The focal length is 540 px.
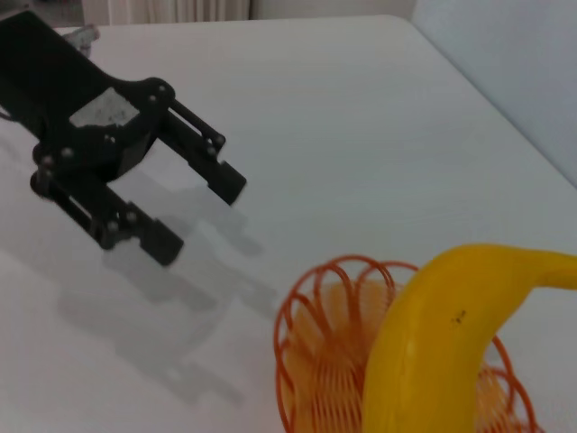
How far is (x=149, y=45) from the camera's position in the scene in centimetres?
54.0

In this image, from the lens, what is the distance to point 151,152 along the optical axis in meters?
0.43

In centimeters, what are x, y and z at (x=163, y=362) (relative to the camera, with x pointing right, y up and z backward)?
(-7.2, -8.0, -30.3)

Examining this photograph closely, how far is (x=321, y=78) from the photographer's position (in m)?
0.54

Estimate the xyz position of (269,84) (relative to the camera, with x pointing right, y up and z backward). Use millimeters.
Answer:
(-24, 126, -517)

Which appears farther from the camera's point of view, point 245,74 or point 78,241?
point 245,74

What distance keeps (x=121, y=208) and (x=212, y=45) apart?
1.197ft

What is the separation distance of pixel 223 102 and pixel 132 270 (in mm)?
200

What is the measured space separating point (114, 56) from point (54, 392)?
0.34m

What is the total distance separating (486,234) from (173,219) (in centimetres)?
22.9

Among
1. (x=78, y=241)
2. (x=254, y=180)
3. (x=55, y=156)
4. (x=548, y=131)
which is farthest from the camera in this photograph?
(x=548, y=131)

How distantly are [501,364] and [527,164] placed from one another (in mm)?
214

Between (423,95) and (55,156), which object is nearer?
(55,156)

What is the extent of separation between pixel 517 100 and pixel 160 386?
41.5cm

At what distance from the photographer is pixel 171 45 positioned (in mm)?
545

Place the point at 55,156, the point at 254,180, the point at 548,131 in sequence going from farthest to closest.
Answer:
the point at 548,131
the point at 254,180
the point at 55,156

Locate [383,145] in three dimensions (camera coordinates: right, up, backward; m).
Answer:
(0.077, 0.062, -0.471)

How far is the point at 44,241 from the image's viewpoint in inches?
13.88

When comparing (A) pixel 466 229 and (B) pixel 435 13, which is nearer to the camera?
(A) pixel 466 229

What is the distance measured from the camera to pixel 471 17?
0.56 metres

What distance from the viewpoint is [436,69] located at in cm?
57.9

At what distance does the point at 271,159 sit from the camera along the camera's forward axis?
0.44 meters

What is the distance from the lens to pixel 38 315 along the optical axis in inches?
12.39
